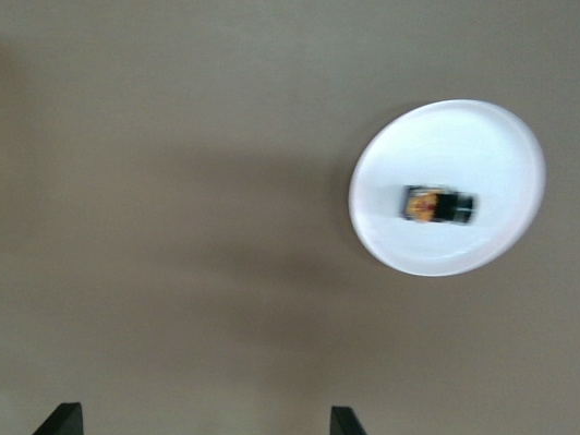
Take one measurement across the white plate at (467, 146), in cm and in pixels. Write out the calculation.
Actual size ~ 18.3 cm
Opposite edges: (446, 100), (446, 274)
Size in pixels = 274 - 100 = 174 px
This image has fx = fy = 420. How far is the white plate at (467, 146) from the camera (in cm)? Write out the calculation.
Depth = focal length * actual size / size in pixels = 420 * 18.3 / 174 = 44.2 cm
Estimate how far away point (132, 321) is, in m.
0.56
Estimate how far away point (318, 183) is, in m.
0.47
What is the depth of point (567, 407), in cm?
52.8
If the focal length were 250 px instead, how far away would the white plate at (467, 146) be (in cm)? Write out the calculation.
Depth = focal length * actual size / size in pixels = 250 * 18.3 / 174 = 26.3 cm
